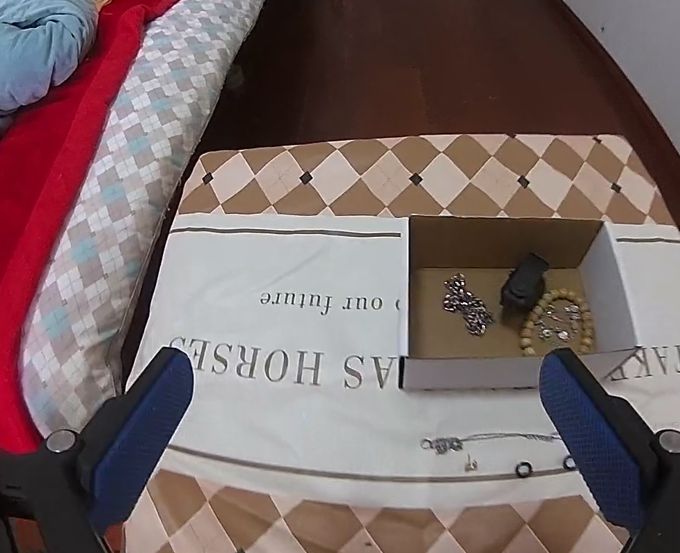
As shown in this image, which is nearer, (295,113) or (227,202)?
(227,202)

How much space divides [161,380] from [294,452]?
244 millimetres

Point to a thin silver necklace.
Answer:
[442, 446]

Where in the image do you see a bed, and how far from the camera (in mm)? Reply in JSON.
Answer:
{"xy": [105, 143], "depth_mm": 506}

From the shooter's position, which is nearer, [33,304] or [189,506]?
[189,506]

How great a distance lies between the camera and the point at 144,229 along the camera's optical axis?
0.483m

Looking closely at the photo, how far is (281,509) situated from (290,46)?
1587 millimetres

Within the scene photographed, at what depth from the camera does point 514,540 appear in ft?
0.840

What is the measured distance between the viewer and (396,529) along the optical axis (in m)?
0.274

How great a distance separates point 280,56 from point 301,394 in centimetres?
143.3

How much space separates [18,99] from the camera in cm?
51.3

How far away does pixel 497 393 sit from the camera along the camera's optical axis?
32.0 centimetres

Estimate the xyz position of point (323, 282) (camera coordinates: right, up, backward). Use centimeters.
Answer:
(-1.5, -0.6, -39.3)

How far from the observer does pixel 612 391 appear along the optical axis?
0.302 meters

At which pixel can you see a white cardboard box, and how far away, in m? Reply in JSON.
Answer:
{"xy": [619, 291], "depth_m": 0.286}

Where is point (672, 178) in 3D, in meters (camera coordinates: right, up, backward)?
(0.969, 0.256, -0.945)

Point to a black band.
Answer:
[524, 281]

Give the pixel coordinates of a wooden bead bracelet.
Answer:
(559, 326)

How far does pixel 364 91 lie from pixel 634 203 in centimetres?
103.1

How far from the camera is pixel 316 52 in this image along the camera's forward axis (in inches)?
55.87

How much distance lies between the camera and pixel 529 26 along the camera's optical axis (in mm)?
1451

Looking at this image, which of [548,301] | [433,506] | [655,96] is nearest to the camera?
[433,506]
